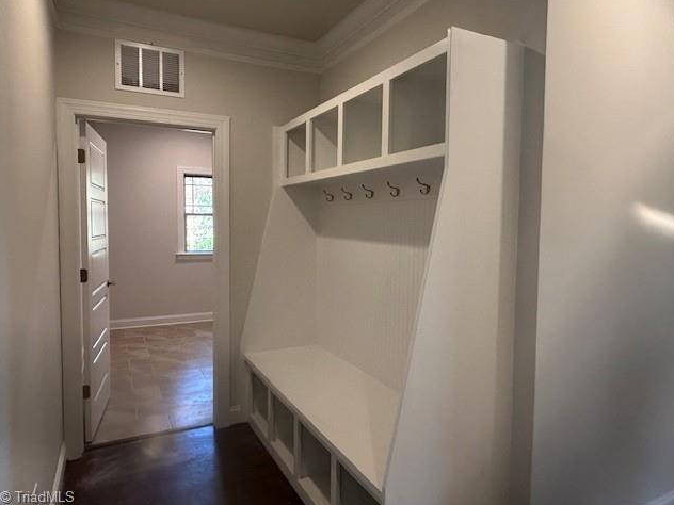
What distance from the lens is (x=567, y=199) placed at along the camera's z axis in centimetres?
165

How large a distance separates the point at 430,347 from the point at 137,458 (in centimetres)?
206

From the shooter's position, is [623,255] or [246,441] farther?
[246,441]

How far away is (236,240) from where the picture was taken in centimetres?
306

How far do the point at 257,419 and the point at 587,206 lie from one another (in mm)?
2367

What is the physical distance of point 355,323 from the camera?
2.74m

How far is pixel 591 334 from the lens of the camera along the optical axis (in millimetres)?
1752

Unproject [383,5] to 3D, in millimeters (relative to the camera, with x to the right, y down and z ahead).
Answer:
(260, -1379, 2495)

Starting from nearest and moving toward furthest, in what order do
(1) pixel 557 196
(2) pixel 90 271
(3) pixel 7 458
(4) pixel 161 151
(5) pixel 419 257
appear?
(3) pixel 7 458
(1) pixel 557 196
(5) pixel 419 257
(2) pixel 90 271
(4) pixel 161 151

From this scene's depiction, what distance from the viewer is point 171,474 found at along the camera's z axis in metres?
2.51

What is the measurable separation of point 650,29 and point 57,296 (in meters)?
3.05

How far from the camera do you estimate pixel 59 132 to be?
2559mm

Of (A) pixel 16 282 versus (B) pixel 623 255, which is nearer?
(A) pixel 16 282

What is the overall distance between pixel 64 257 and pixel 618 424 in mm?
2930

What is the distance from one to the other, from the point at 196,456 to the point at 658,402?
2.43 m

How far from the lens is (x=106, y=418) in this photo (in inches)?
125

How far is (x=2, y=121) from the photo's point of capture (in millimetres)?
1308

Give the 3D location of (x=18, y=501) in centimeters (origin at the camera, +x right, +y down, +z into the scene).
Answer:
(-104, 81, 147)

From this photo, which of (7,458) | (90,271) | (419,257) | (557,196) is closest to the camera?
(7,458)

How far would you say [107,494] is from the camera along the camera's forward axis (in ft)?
7.66

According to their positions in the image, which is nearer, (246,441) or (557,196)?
(557,196)

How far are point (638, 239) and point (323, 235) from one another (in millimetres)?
1855

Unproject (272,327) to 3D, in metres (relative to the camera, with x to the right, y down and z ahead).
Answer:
(-0.44, 0.51, 3.06)
